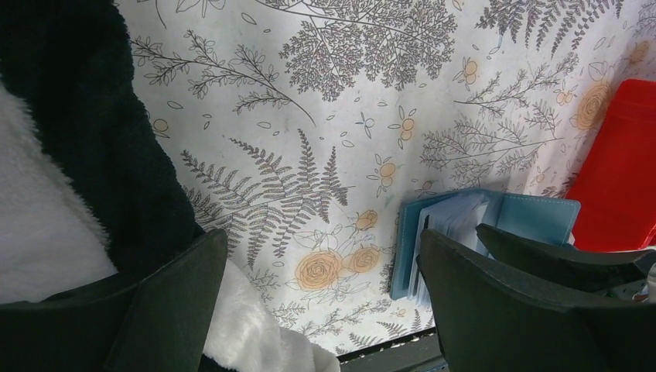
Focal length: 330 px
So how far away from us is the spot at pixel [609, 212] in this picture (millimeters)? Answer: about 308 millimeters
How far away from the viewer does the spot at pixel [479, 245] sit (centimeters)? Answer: about 31.0 centimeters
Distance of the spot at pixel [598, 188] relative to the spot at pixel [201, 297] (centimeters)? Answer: about 36.8 centimeters
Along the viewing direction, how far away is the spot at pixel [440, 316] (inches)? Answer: about 4.8 inches
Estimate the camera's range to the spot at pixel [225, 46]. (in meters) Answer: about 0.181 meters
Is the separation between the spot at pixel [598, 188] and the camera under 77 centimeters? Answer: yes
